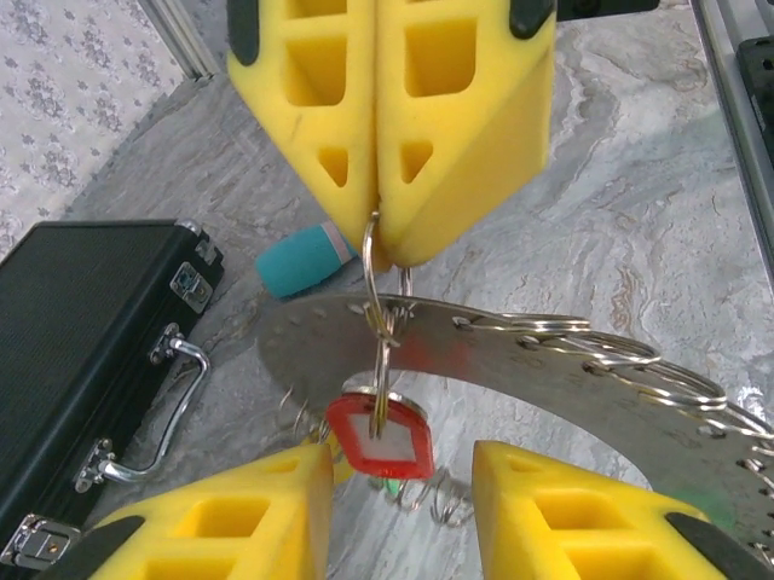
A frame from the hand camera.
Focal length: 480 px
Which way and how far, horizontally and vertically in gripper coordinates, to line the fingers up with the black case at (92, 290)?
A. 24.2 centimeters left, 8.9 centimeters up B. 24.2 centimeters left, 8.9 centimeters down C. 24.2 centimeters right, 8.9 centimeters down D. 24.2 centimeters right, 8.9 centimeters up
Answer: B
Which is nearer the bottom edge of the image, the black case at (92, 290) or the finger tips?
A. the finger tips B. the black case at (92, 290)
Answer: A
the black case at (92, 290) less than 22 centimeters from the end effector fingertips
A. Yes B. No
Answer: B
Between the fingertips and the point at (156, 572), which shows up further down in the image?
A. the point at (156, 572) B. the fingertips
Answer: A
